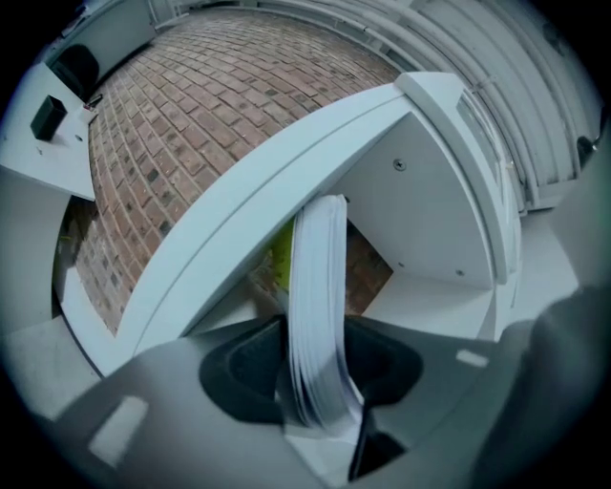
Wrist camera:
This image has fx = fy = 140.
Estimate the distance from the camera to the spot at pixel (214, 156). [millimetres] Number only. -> 322
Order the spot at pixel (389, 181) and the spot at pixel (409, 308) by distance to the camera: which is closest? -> spot at pixel (389, 181)
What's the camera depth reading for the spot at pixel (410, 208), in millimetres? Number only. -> 165
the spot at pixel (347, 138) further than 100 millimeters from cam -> No.
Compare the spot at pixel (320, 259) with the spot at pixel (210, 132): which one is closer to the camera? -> spot at pixel (320, 259)
